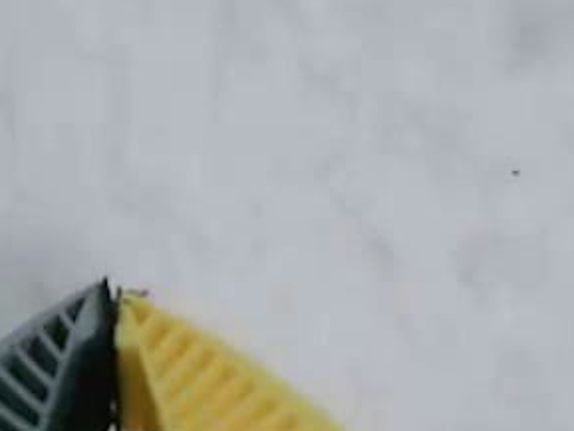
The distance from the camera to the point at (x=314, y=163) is 5.8 inches.
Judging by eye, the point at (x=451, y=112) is 5.8 inches from the camera.
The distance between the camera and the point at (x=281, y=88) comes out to 5.8 inches.
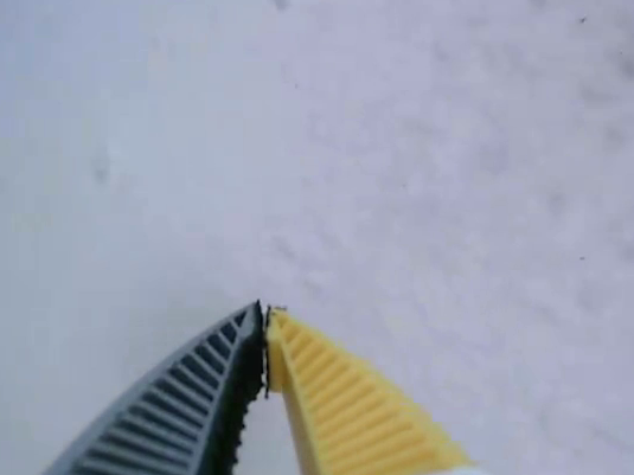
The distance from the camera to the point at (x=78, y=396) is 13.0 inches.
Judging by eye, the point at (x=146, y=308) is 12.2 inches from the camera.
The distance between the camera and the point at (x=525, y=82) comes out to 8.6 inches.
